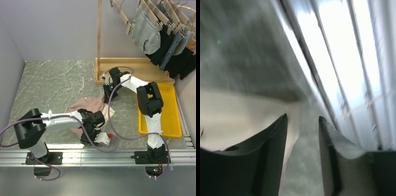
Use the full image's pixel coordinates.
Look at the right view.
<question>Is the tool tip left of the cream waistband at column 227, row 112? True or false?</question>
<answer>False</answer>
